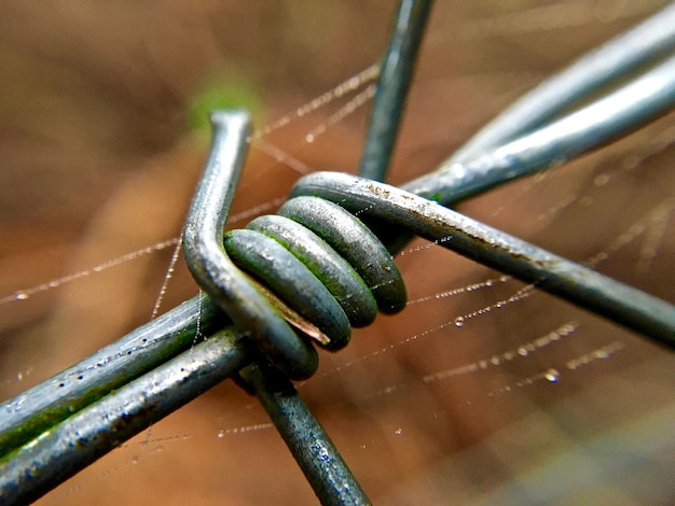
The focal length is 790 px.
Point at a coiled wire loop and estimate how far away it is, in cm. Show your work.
Position in the image: (285, 264)
Opposite edges: (201, 180), (349, 326)
Span in pixels = √((349 − 201)² + (326 − 180)²) = 208 px
True span ≈ 1.4 cm
Depth = focal length × true span ÷ span in pixels = 790 × 1.4 ÷ 208 = 5.3 cm
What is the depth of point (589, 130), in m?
0.063
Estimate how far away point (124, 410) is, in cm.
4.7
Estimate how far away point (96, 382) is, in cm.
4.9
